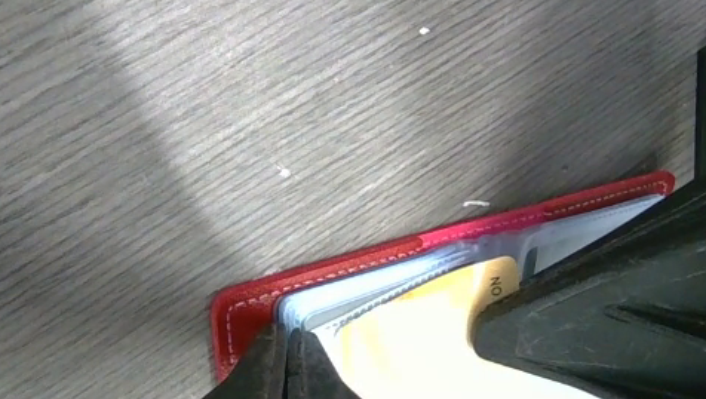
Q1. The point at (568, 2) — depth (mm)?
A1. I'd say 173 millimetres.

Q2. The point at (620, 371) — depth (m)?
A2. Roughly 0.162 metres from the viewpoint.

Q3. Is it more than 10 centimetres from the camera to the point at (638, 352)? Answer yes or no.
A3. Yes.

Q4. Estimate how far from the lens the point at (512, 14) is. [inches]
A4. The camera is 6.4 inches from the point at (512, 14).

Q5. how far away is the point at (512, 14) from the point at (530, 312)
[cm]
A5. The distance is about 7.4 centimetres.

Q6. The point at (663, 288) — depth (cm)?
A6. Somewhere near 15.1 centimetres.

